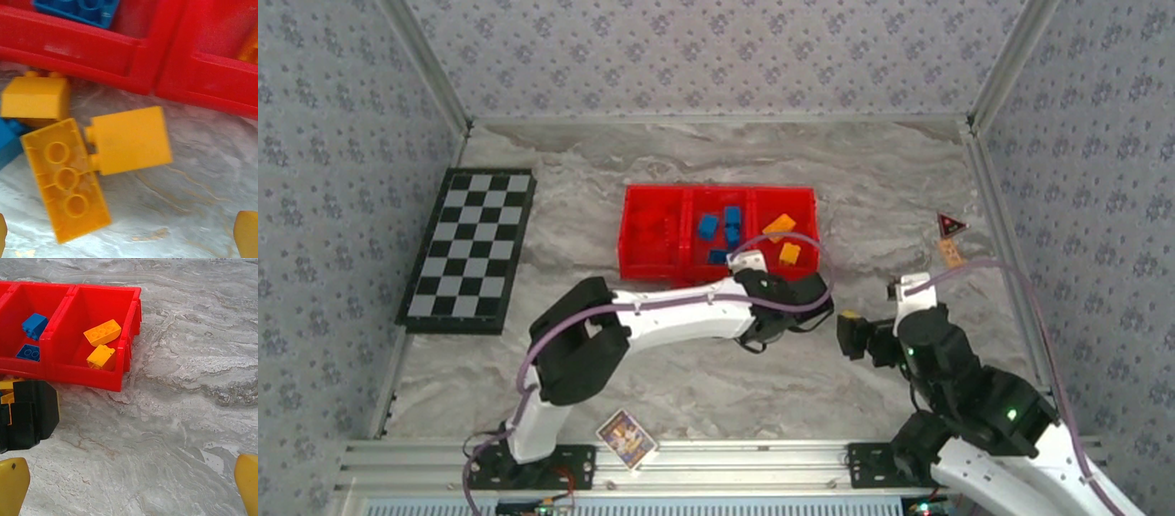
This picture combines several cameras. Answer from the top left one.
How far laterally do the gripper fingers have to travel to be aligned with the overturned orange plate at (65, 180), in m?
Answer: Around 0.030 m to the left.
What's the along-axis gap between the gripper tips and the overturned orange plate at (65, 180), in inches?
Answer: That'd be 1.5 in.
